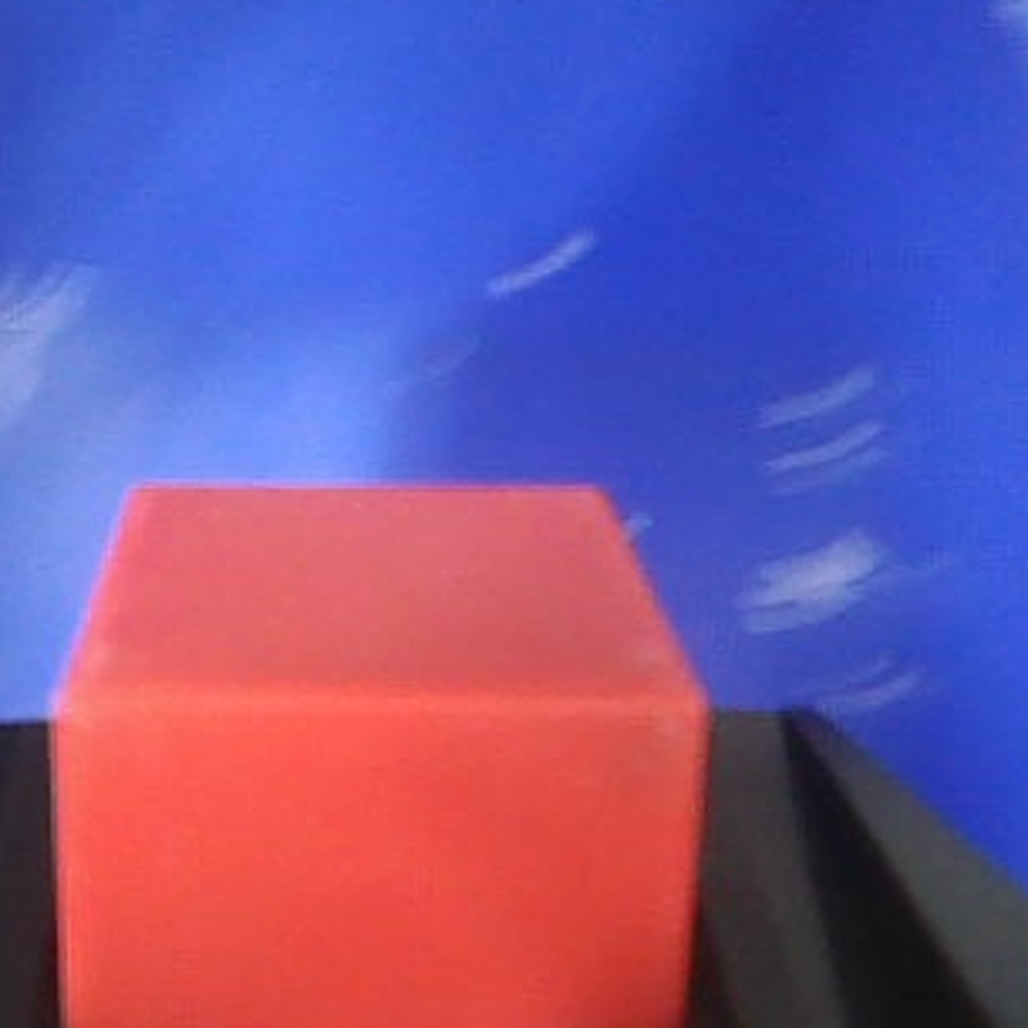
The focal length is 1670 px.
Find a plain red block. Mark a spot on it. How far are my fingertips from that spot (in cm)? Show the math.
Where the fingertips would meet: pixel (358, 798), depth: about 12.0 cm
Plain red block: pixel (369, 844), depth: about 8.6 cm
Forward = object depth - fingertip depth = 8.6 - 12.0 = -3.4 cm
Right of the fingertips: about 0.1 cm
Down from the fingertips: about -0.6 cm
Straight-line distance = sqrt(forward^2 + right^2 + down^2) = sqrt((-3.4)^2 + 0.1^2 + (-0.6)^2) = 3.5 cm
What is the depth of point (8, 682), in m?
0.381
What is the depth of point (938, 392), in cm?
36.2
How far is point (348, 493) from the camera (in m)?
0.119
